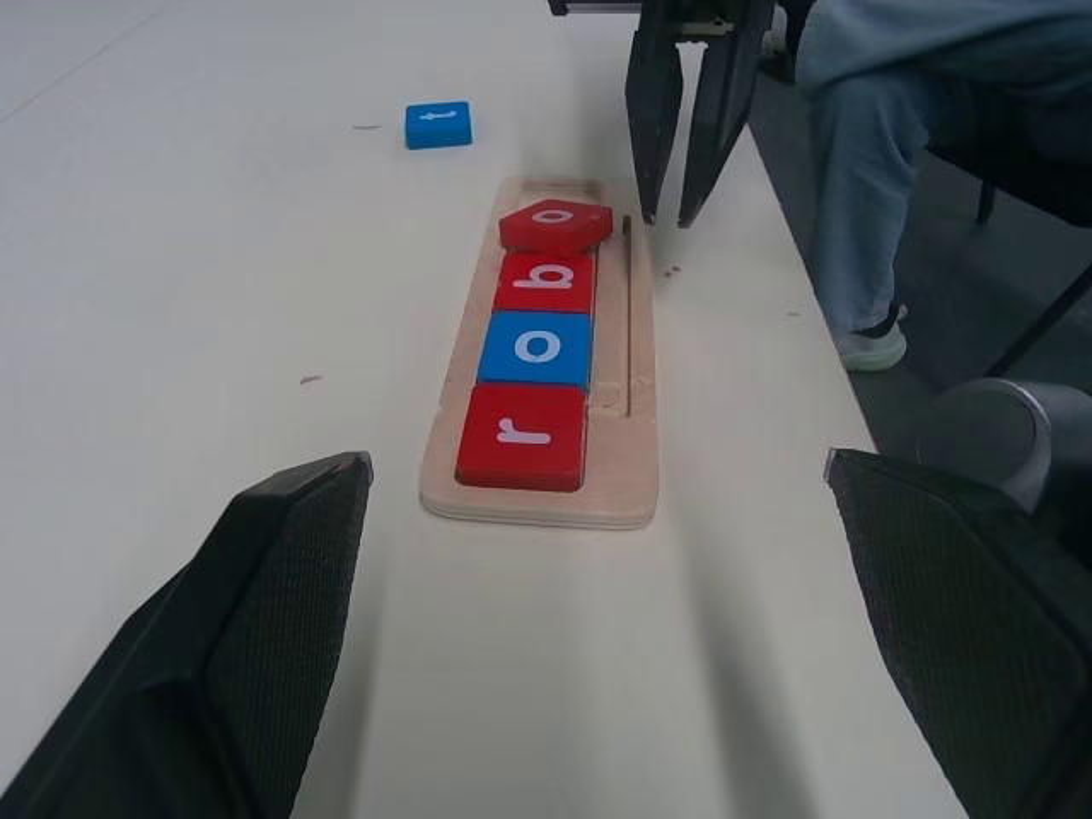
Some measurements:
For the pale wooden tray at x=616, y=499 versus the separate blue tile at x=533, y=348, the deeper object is the separate blue tile.
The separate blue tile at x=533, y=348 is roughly 3.1 centimetres across.
